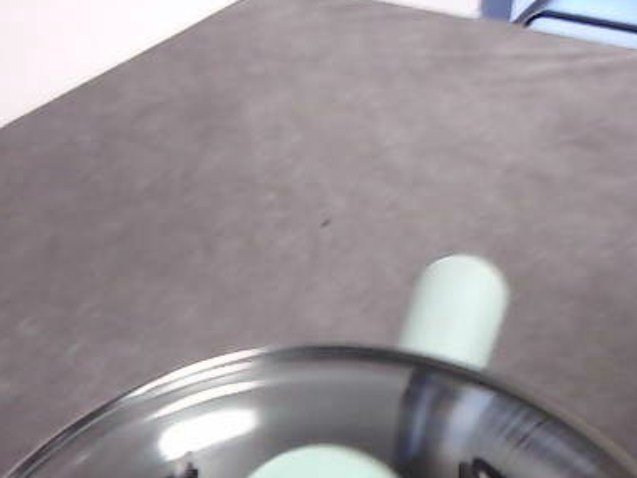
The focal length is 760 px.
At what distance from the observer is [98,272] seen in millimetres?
461

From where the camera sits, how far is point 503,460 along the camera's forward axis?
0.182 metres

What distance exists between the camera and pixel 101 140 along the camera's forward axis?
1.938 ft

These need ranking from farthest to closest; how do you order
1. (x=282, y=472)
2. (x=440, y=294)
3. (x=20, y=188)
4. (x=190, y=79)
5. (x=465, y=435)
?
(x=190, y=79) → (x=20, y=188) → (x=440, y=294) → (x=465, y=435) → (x=282, y=472)

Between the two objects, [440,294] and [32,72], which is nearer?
[440,294]

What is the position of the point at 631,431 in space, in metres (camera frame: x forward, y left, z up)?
(0.354, -0.148, -0.091)

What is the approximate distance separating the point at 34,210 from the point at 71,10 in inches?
8.08

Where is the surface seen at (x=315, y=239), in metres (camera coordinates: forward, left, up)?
(0.484, 0.002, 0.000)

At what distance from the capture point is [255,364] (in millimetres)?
205

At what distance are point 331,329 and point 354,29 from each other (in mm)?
419

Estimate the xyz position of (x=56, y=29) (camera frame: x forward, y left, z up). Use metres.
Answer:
(0.630, 0.209, 0.166)

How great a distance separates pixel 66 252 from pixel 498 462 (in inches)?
14.17

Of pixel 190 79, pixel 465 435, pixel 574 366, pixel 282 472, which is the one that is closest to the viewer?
pixel 282 472

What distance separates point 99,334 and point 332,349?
0.244m

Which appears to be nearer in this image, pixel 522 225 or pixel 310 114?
pixel 522 225

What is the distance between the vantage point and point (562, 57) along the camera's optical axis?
2.249ft

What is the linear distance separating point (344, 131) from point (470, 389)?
42.0 cm

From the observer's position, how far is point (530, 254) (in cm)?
46.5

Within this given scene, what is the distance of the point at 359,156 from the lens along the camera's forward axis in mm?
563

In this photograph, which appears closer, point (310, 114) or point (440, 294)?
point (440, 294)

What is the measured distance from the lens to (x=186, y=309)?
43.3 cm

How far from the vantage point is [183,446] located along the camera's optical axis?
0.191m

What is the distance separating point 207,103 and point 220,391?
466mm
